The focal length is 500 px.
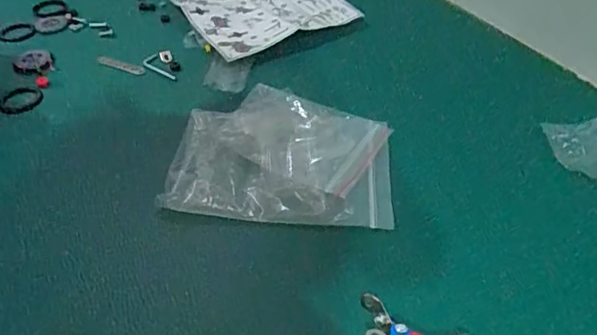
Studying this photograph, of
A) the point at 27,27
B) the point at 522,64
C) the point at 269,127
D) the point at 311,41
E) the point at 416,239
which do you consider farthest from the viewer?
the point at 27,27

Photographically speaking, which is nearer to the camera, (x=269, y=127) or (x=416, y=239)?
(x=416, y=239)

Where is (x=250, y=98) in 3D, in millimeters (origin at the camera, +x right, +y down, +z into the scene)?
(-41, -59, 427)

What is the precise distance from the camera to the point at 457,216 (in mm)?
361

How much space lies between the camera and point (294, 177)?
367 mm

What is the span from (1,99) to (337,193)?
0.330 meters

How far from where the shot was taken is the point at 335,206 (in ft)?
1.146

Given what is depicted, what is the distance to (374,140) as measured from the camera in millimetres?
394

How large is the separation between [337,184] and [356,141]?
4.5 cm

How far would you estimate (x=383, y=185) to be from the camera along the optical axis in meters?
0.363

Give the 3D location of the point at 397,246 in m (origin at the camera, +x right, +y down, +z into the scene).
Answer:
(0.066, 0.053, 0.334)

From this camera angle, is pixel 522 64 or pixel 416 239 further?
pixel 522 64

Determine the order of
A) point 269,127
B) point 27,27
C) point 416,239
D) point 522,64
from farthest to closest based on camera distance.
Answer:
point 27,27, point 522,64, point 269,127, point 416,239

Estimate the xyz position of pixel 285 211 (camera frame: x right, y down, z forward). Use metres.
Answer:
(-0.009, 0.031, 0.352)

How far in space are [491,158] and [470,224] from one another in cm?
7.0

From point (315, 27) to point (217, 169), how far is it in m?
0.231

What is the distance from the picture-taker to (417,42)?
19.35 inches

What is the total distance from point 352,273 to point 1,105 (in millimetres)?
355

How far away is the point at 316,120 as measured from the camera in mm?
409

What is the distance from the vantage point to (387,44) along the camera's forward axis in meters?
0.497

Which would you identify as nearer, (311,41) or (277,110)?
(277,110)

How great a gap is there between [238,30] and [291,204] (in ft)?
0.826

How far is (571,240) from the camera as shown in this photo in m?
0.346
